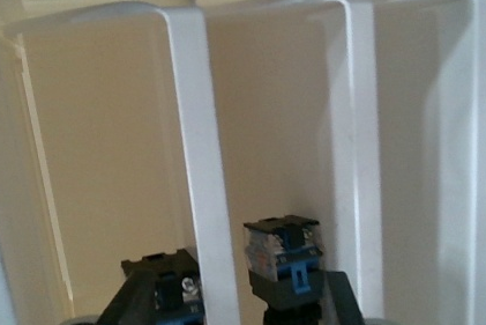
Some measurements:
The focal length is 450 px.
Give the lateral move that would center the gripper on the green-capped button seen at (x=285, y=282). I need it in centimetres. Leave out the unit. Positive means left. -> -2.0
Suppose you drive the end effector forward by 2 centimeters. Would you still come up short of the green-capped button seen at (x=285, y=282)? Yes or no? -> yes
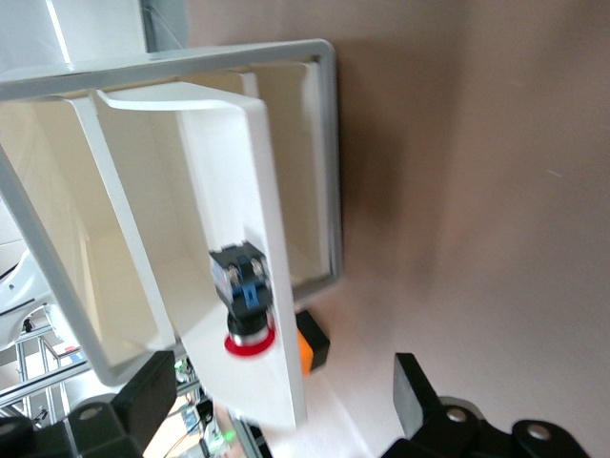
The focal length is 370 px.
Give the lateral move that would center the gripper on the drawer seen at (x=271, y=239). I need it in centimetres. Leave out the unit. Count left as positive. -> +1.1
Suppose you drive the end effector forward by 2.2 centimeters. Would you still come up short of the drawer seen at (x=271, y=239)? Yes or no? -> yes
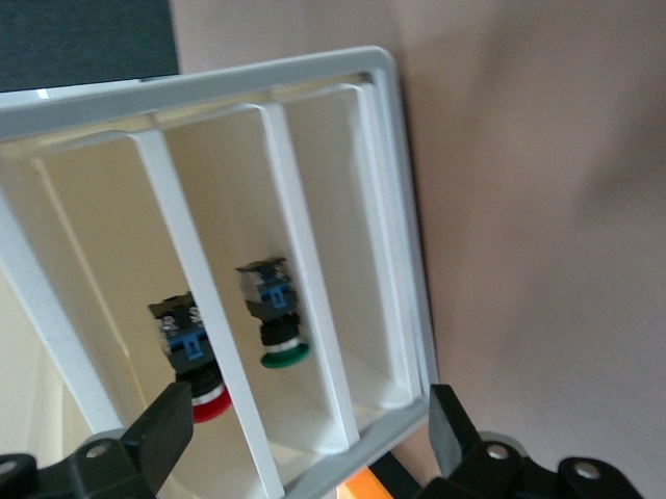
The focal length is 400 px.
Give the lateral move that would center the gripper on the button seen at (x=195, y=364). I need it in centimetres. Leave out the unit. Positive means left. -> +7.7
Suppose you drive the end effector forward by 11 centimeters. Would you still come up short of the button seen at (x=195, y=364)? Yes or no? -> no
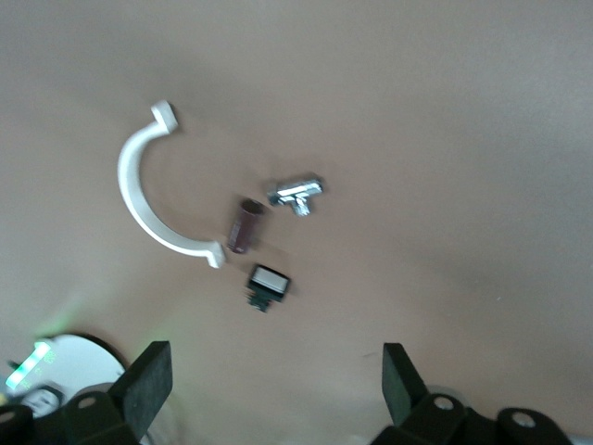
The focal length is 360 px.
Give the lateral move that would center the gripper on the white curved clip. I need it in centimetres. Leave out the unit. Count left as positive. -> +19.0
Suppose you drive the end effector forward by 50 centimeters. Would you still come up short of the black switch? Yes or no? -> no
